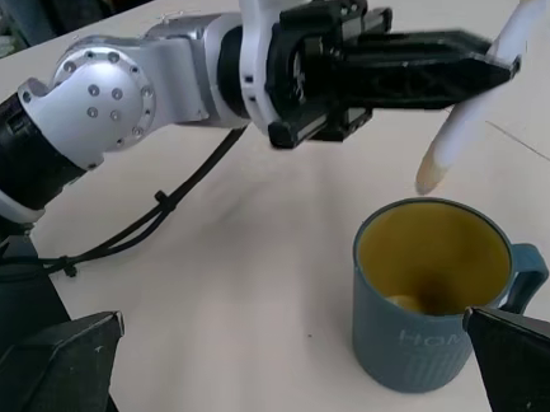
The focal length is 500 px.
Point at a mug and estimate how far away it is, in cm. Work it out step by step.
Pixel: (432, 258)
Edges: (354, 351), (491, 221)
Apparent size = √((491 - 354)² + (351 - 221)²) = 189 px
Actual size ≈ 11.1 cm
Depth = focal length × actual size / apparent size = 500 × 11.1 / 189 = 29.4 cm
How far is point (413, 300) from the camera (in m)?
0.33
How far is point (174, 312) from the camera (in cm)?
37.1
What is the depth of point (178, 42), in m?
0.26
